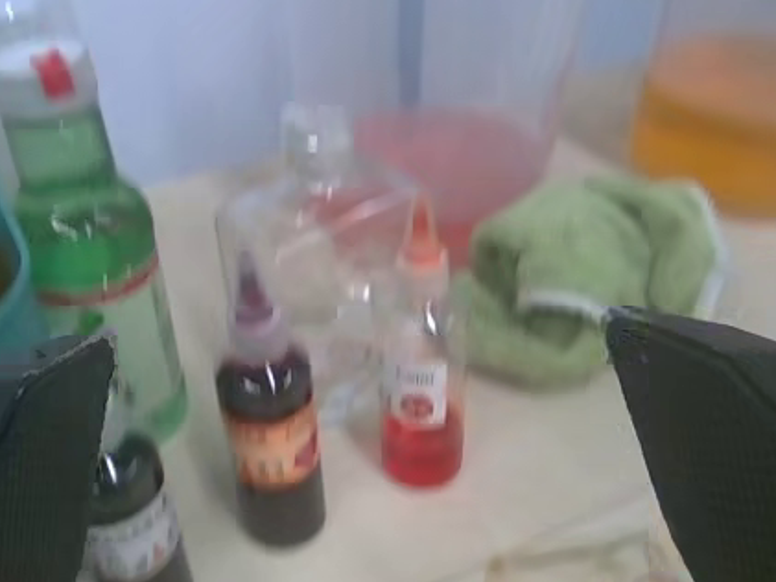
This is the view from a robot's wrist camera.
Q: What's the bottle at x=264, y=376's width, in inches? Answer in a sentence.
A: The bottle at x=264, y=376 is approximately 1.4 in in width.
